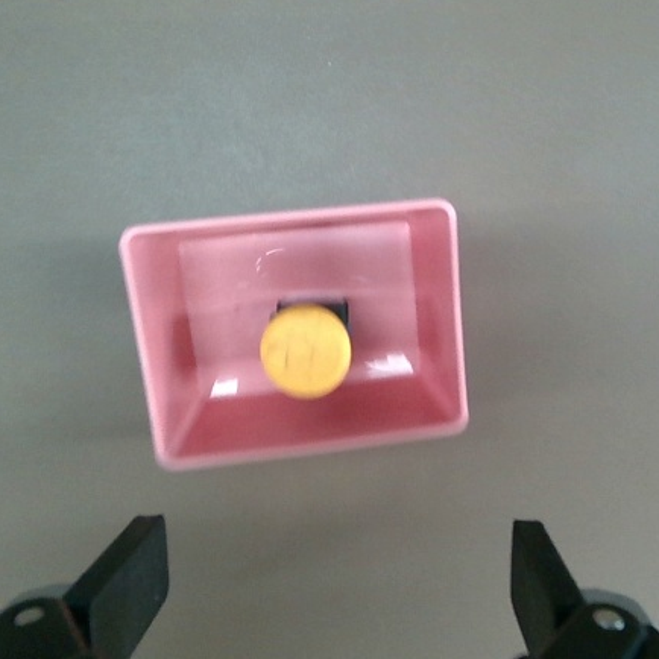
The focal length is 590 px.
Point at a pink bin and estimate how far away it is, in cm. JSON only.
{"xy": [208, 281], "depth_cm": 31.6}
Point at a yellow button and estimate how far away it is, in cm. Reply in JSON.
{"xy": [307, 349], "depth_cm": 24.8}
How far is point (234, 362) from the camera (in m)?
0.326
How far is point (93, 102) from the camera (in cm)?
29.5
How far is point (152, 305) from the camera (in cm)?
26.3
